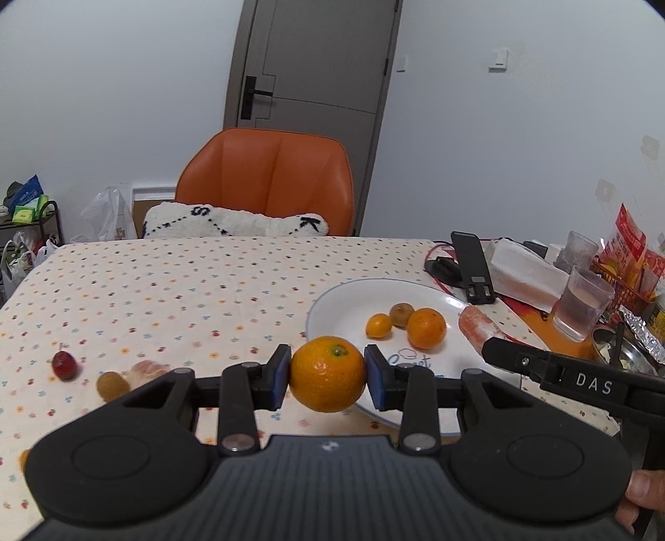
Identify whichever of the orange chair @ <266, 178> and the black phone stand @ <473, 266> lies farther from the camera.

the orange chair

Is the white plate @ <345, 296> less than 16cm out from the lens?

no

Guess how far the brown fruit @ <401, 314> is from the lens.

~31.6cm

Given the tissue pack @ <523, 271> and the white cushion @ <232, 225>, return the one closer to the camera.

the tissue pack

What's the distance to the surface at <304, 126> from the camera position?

~153.3cm

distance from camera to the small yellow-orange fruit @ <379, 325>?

~30.0cm

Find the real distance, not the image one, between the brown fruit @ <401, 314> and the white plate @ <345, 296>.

~6.2cm

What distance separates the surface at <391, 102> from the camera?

~152.8cm

